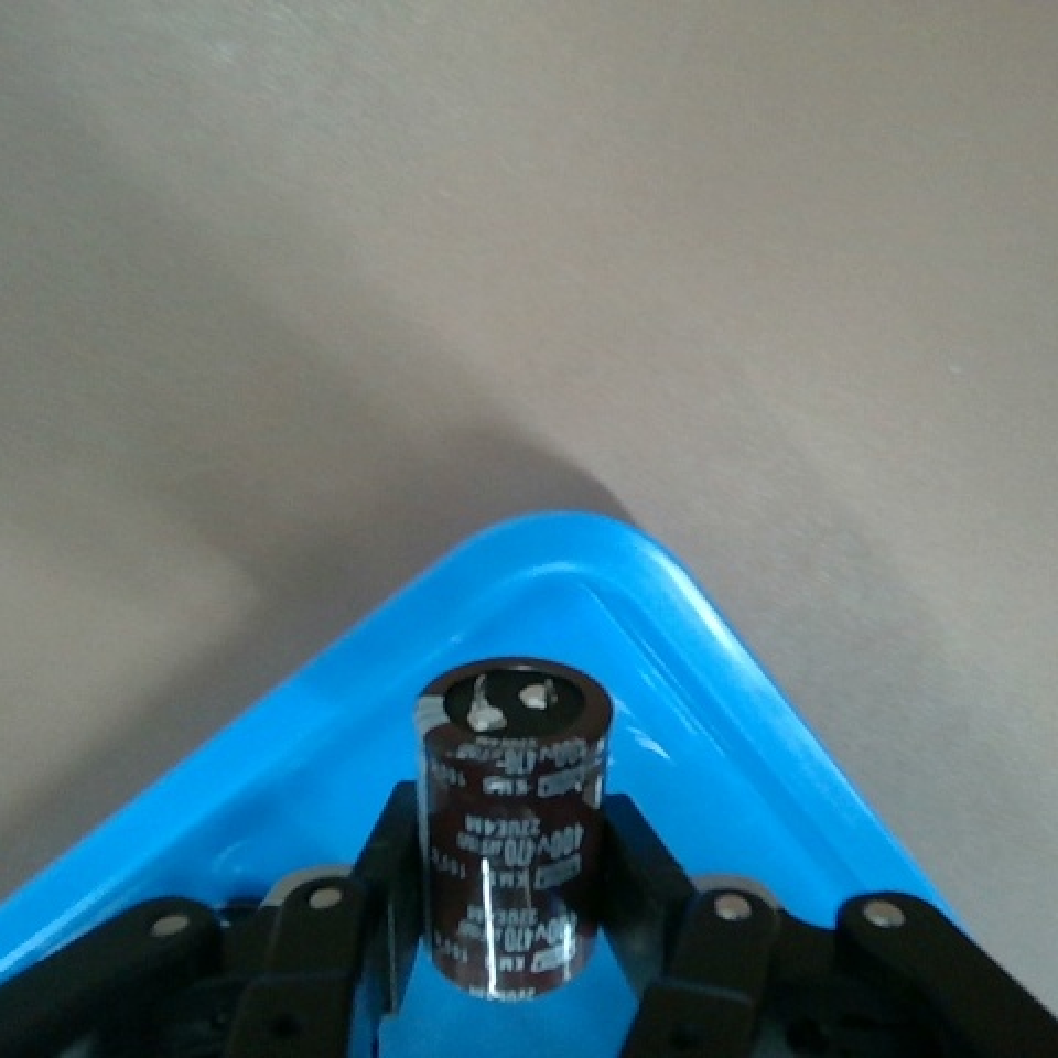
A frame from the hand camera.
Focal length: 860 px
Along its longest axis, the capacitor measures 2.0 inches.
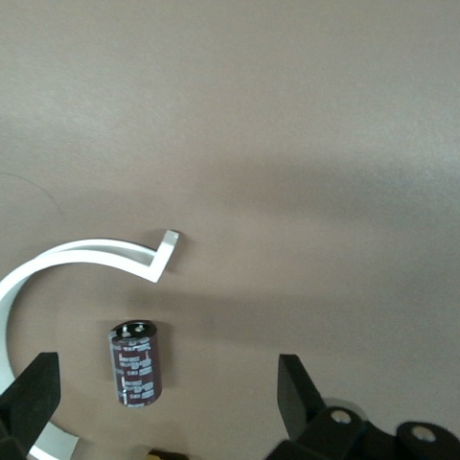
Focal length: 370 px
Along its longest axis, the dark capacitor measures 2.1 inches.
